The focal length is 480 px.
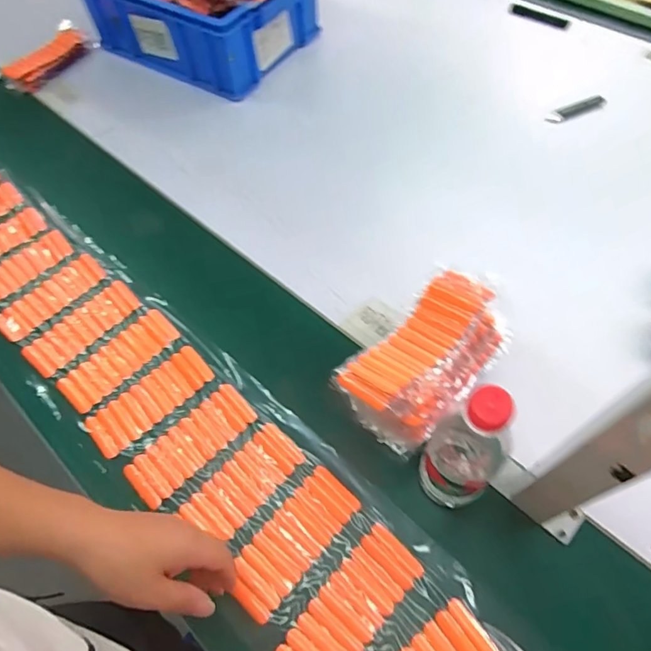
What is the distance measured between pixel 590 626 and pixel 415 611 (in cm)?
16.4

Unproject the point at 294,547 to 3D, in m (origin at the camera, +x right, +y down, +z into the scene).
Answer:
(-0.032, 0.232, 0.503)

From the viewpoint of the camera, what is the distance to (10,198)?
31.48 inches

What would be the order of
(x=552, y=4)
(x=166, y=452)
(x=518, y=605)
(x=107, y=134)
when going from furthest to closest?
(x=552, y=4) > (x=107, y=134) > (x=166, y=452) > (x=518, y=605)

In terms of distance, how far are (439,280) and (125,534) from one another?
1.291 feet

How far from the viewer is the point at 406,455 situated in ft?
1.76

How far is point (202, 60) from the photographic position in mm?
899

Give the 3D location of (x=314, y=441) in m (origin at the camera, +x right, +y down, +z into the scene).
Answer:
(-0.012, 0.134, 0.555)

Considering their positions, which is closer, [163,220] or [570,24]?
[163,220]

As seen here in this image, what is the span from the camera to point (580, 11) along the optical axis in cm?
101.6

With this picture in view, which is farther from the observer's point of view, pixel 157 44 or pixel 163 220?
pixel 157 44

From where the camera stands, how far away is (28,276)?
0.72 m

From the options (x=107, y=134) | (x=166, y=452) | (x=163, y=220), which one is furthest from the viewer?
(x=107, y=134)

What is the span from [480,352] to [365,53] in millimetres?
797

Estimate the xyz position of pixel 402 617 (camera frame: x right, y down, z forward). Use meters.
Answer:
(0.075, 0.283, 0.465)

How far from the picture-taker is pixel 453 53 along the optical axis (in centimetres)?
107.5

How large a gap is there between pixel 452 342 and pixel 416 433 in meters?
0.10

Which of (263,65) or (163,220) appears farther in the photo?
(263,65)

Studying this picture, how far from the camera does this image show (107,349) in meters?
0.64

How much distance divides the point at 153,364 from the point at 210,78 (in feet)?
2.00

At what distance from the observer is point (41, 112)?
3.085 feet

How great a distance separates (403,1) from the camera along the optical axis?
1101 millimetres

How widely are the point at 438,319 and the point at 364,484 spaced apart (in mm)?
200
